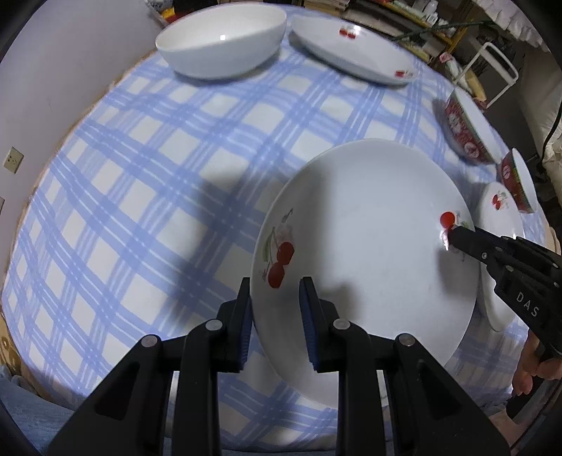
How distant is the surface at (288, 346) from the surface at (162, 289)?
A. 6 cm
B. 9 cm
B
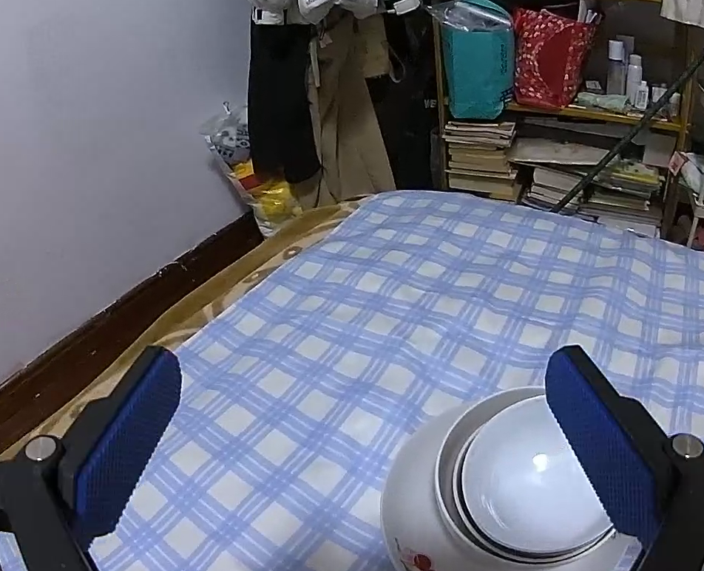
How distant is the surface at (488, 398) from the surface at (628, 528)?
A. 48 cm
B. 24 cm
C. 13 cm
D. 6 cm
B
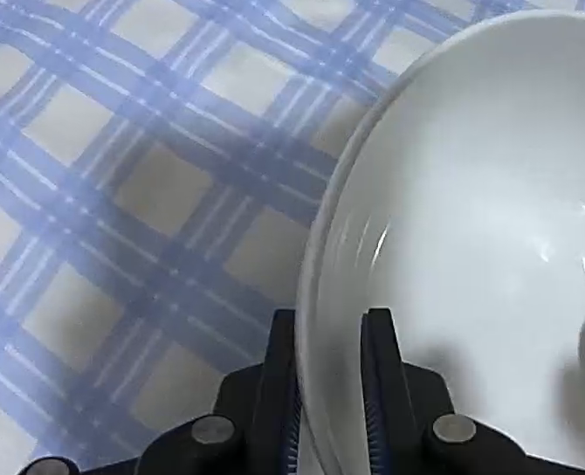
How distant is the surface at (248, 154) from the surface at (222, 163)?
1 cm
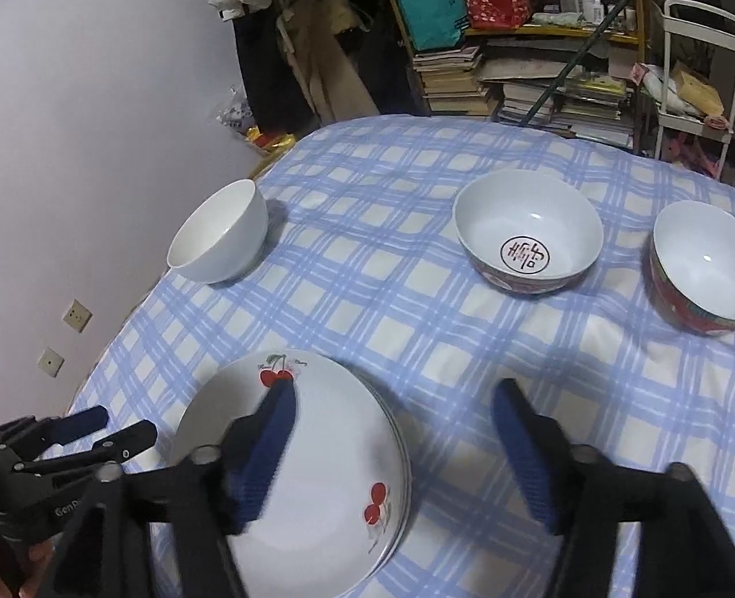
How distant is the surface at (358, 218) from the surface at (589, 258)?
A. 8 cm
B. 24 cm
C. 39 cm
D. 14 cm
B
